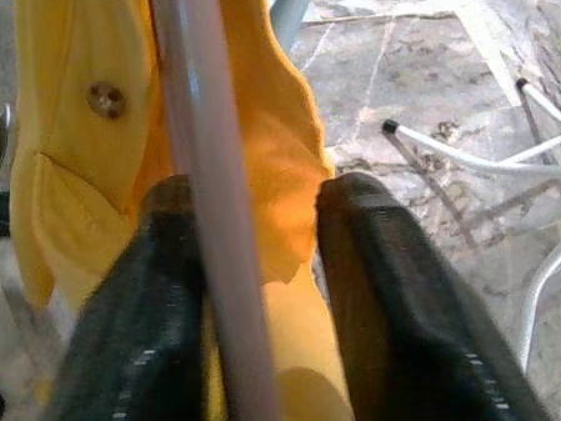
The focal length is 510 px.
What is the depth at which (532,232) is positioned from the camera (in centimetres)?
115.2

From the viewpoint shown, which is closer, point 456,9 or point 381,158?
point 381,158

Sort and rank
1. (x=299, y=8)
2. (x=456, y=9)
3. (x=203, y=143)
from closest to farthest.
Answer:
(x=203, y=143), (x=299, y=8), (x=456, y=9)

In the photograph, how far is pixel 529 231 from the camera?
1150 mm

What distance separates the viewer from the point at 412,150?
43.08 inches

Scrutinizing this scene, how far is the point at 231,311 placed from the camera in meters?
0.064

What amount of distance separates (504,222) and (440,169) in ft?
0.609

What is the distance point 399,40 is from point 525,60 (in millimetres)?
398

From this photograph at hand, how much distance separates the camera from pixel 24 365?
0.698 m

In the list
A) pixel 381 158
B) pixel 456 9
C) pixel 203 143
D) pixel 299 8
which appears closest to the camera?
pixel 203 143

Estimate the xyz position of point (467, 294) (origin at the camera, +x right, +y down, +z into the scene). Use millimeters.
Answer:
(24, 11, 66)

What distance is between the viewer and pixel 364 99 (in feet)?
3.563

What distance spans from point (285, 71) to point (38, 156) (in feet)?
0.265

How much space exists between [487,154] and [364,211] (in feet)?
3.939

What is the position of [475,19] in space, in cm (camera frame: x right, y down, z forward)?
(50.9, -50.0, 131.2)

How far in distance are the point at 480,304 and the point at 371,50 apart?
1.151m

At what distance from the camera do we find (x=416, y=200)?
1056mm

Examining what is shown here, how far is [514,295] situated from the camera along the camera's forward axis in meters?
1.075

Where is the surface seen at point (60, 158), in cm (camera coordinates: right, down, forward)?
(-6.4, -1.5, 14.3)

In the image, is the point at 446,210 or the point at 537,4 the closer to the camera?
the point at 446,210

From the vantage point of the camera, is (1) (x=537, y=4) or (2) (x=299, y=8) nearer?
(2) (x=299, y=8)

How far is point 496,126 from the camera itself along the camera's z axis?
1.214 meters

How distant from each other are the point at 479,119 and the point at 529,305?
0.455 meters
